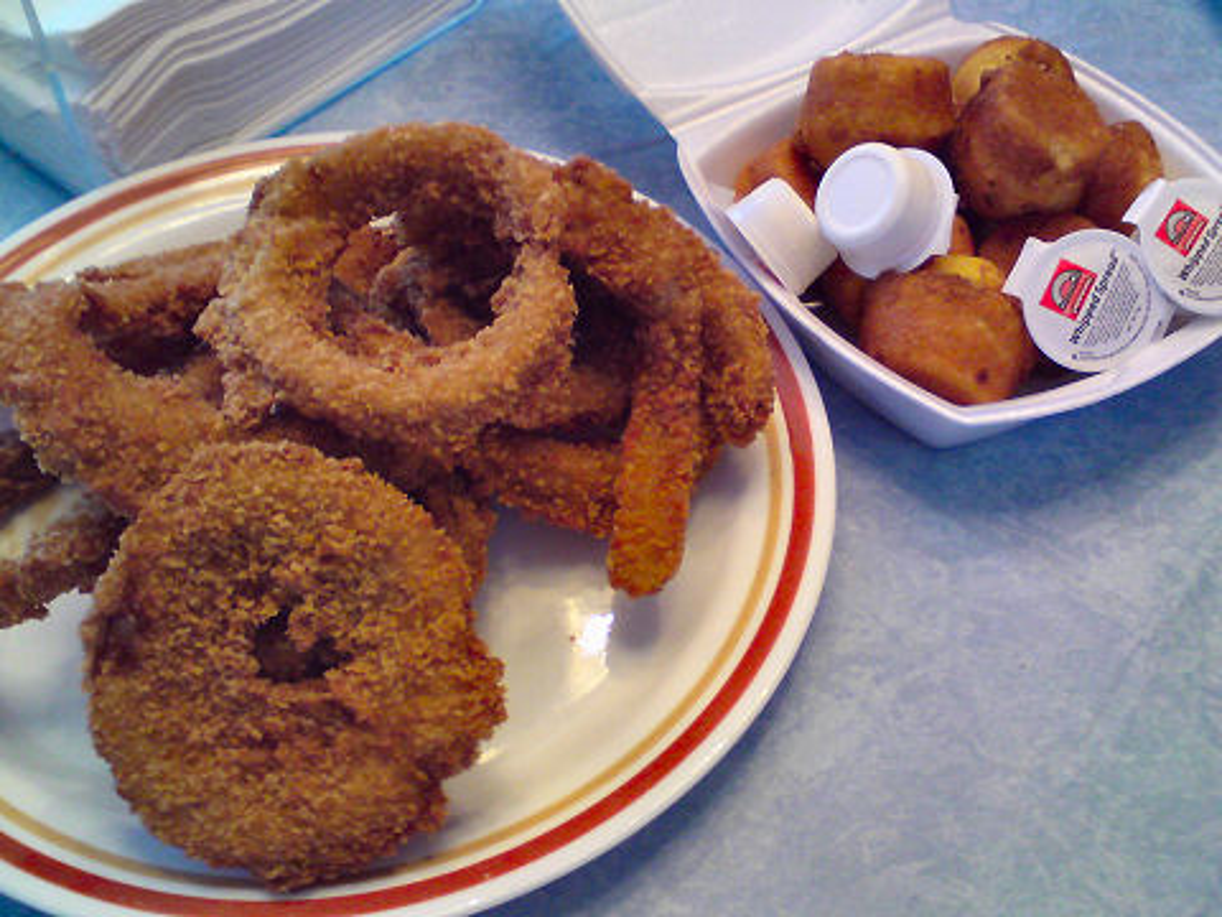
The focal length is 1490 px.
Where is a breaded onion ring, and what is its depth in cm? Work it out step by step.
Pixel: (288, 663)
Endpoints: (243, 449), (329, 877)
Size in the image = √((329 - 243)² + (877 - 449)²) = 437 px
True size ≈ 10.0 cm
Distance from the camera = focal length × true size / size in the image = 1490 × 10.0 / 437 = 34.1 cm
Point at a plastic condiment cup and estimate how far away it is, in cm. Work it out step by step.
Pixel: (1088, 299)
Endpoints: (1014, 266), (1162, 334)
Size in the image = √((1162 - 1014)² + (334 - 266)²) = 163 px
True size ≈ 4.5 cm
Distance from the camera = focal length × true size / size in the image = 1490 × 4.5 / 163 = 41.1 cm
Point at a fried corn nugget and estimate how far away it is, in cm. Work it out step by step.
Pixel: (1027, 143)
Endpoints: (973, 210), (1073, 82)
Size in the image = √((1073 - 973)² + (210 - 82)²) = 162 px
True size ≈ 4.5 cm
Distance from the camera = focal length × true size / size in the image = 1490 × 4.5 / 162 = 41.4 cm
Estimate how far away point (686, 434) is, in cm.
38.0
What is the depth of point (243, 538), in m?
0.346
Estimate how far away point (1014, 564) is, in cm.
41.5
